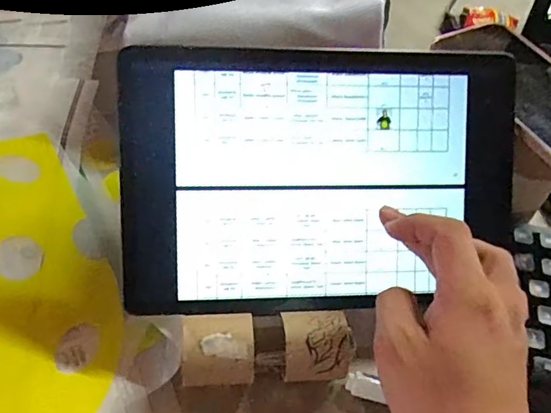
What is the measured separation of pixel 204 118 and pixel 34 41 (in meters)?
0.320

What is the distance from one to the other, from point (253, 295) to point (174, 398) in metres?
0.083

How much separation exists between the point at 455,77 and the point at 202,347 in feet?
0.756

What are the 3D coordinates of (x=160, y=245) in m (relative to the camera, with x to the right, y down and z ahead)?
(-0.071, 0.024, 0.315)

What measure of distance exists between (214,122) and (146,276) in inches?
4.05

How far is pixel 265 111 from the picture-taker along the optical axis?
1.036 ft

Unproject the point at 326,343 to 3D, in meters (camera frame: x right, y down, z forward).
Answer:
(0.031, 0.083, 0.311)

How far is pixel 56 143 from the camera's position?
1.386 feet

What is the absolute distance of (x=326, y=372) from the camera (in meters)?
0.313

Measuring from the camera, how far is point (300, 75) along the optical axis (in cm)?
31.7

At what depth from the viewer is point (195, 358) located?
30.0 cm

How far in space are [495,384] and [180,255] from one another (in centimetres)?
18.7

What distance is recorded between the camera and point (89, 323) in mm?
348

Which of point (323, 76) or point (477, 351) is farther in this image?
point (323, 76)

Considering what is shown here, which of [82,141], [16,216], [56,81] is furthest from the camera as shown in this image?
[56,81]

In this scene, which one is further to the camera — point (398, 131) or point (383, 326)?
point (398, 131)

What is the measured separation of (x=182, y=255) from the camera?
12.50 inches

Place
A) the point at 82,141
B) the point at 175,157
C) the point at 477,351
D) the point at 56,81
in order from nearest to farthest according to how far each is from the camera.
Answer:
the point at 477,351 < the point at 175,157 < the point at 82,141 < the point at 56,81

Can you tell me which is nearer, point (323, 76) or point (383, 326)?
point (383, 326)

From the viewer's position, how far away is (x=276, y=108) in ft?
1.038

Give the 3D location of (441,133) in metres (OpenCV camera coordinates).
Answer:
(0.107, -0.047, 0.331)

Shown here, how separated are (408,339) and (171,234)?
0.154 meters

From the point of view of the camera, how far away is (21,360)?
0.327 meters
